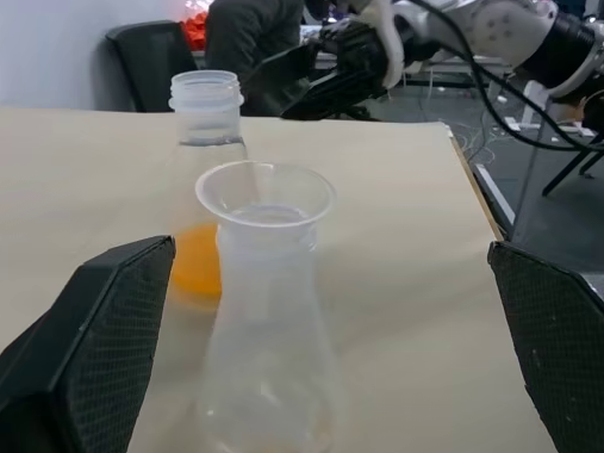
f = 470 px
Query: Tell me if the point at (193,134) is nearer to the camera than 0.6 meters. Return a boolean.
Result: True
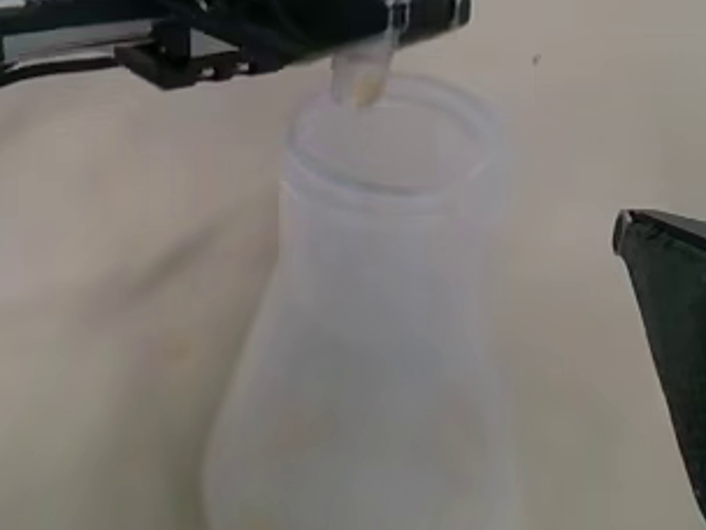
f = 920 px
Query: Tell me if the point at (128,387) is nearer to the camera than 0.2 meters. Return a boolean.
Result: False
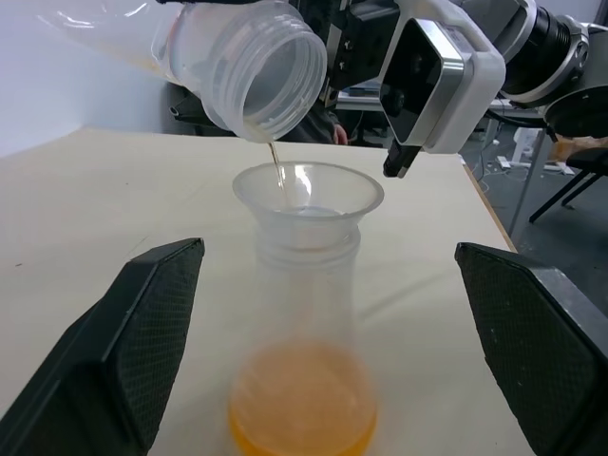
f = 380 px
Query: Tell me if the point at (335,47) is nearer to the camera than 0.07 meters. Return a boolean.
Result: False
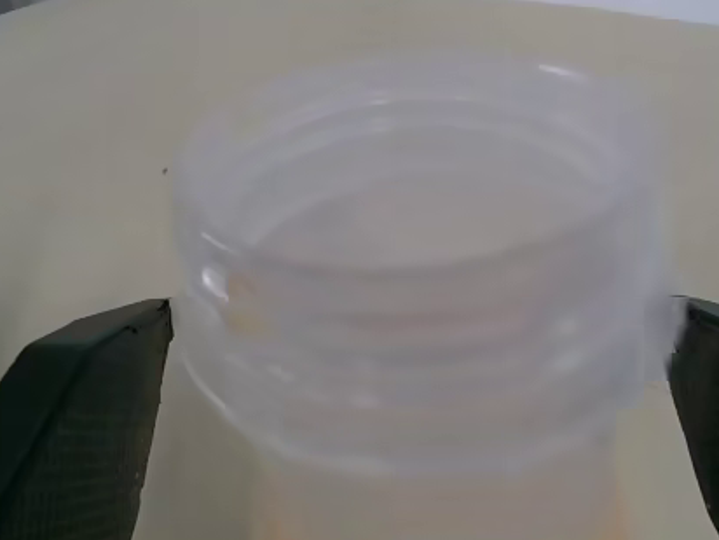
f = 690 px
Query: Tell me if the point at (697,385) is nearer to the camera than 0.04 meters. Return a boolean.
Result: False
